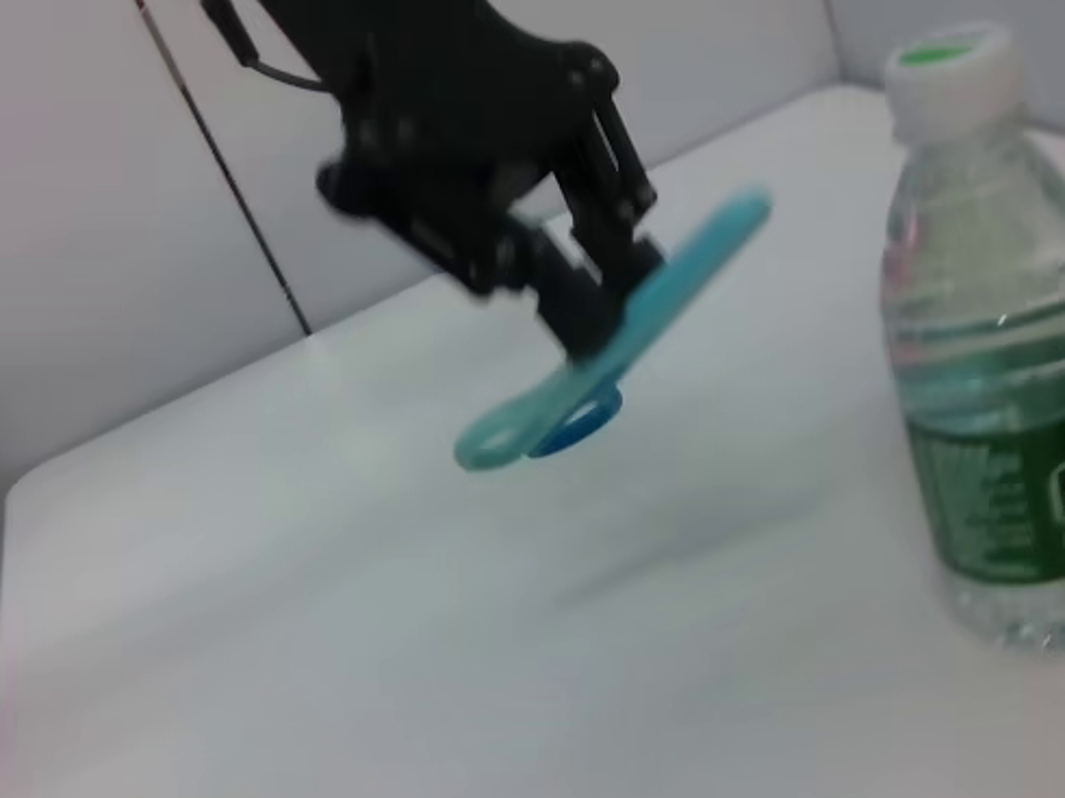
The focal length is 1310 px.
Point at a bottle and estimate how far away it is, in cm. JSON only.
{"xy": [998, 278], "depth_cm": 34.0}
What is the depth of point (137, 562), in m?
0.662
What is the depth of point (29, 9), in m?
0.727
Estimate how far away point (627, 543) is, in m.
0.528
